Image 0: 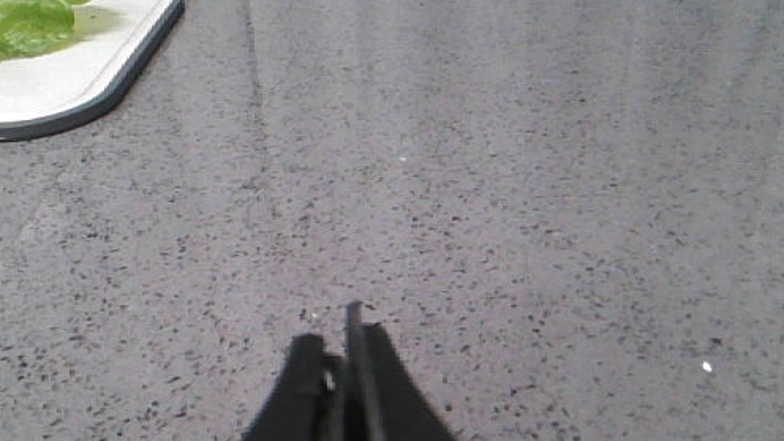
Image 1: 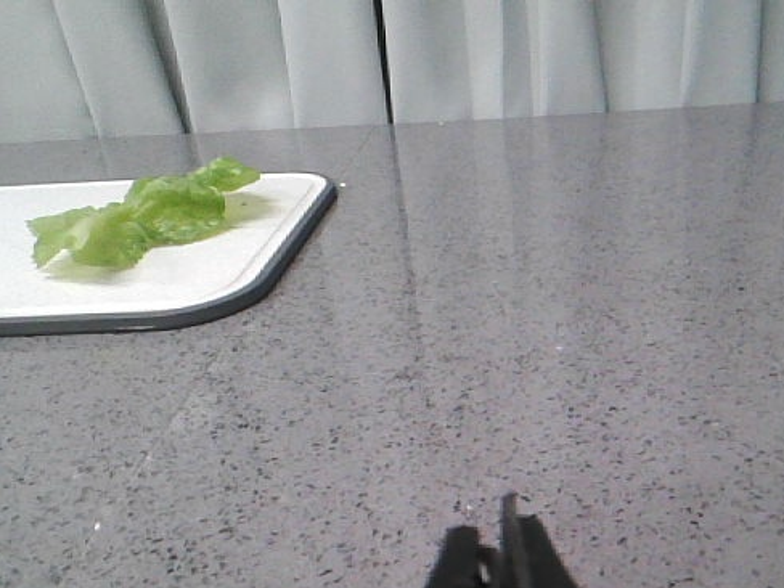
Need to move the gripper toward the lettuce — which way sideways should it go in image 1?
left
